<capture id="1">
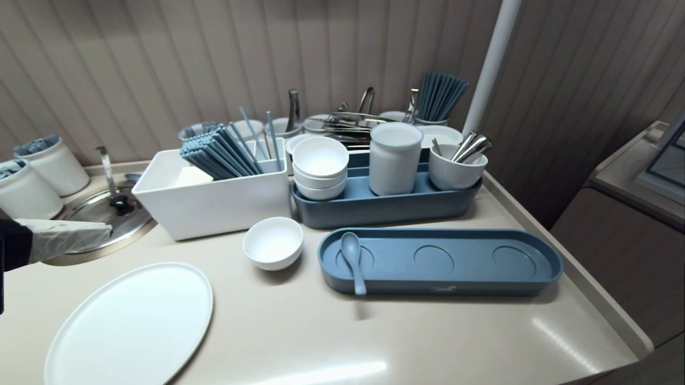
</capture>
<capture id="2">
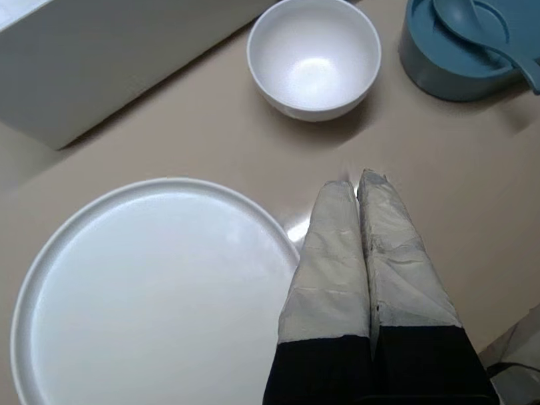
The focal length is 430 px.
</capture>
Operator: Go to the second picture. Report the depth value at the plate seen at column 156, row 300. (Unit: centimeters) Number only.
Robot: 38.2
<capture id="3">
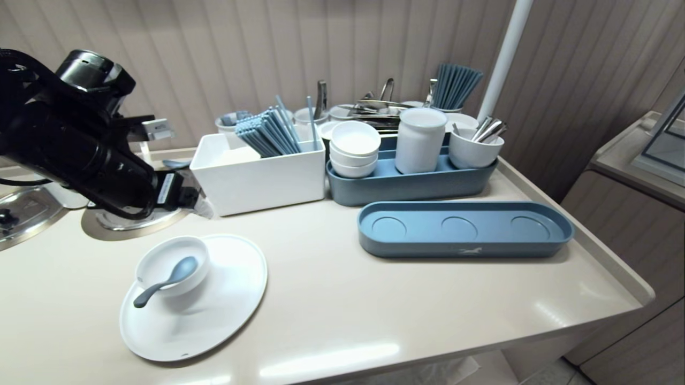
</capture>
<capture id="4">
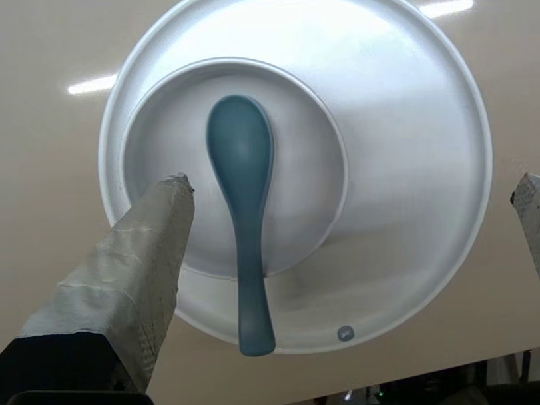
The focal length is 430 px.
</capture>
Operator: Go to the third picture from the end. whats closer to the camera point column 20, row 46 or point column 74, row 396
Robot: point column 20, row 46
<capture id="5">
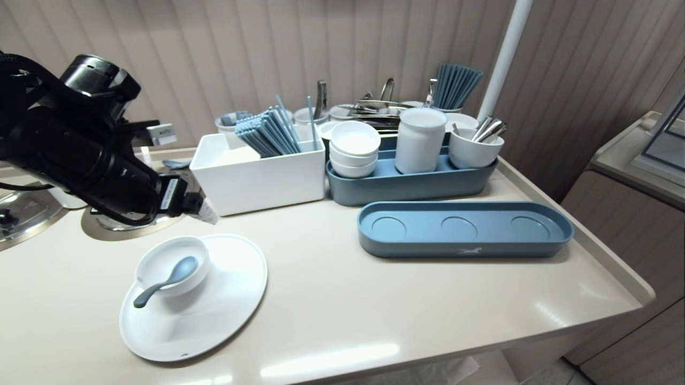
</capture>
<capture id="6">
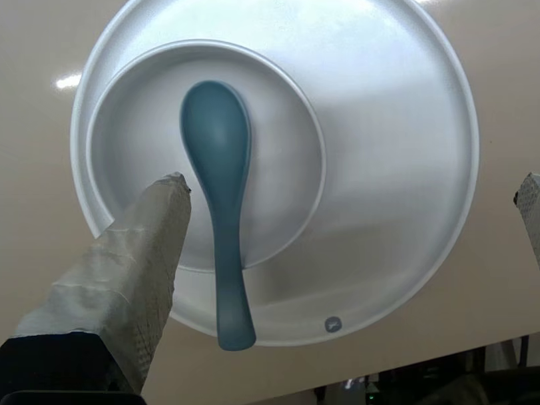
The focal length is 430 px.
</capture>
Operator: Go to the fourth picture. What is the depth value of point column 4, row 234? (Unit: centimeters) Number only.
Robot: 31.4
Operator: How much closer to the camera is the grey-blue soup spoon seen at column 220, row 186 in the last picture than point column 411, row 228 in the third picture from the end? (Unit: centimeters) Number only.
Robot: 3.9
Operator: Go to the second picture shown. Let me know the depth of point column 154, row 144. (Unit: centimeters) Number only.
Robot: 42.9
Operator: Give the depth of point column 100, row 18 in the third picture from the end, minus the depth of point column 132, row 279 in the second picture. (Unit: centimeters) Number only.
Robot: -11.0
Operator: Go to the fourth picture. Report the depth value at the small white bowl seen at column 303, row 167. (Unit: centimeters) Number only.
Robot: 28.1
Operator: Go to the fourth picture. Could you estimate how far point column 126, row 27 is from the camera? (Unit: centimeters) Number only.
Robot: 27.9
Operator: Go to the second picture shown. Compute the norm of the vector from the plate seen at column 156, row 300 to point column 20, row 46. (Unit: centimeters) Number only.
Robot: 21.3
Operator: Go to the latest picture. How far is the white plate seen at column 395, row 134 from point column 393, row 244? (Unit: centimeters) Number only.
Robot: 7.5
